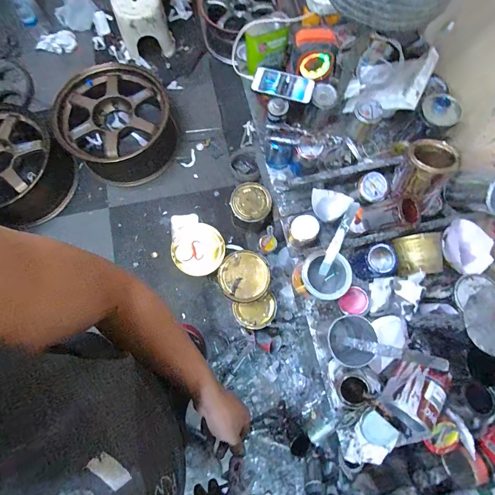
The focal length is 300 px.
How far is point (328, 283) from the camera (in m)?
0.663
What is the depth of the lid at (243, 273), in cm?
93.7
